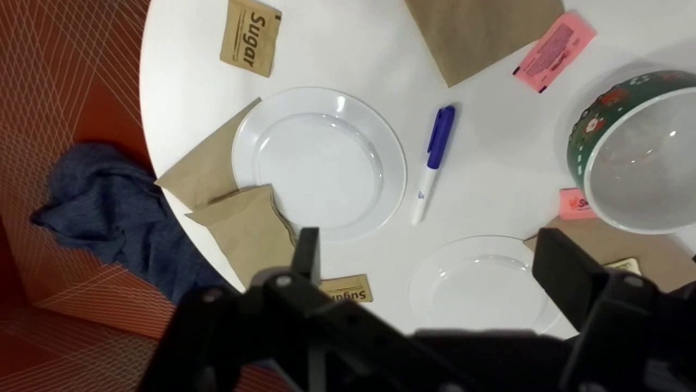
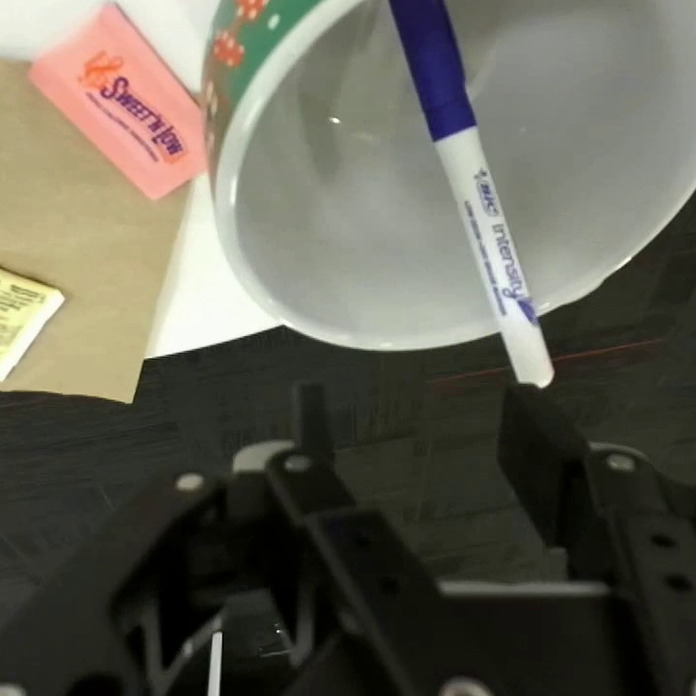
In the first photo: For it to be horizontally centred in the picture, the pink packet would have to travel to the left.
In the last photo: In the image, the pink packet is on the left.
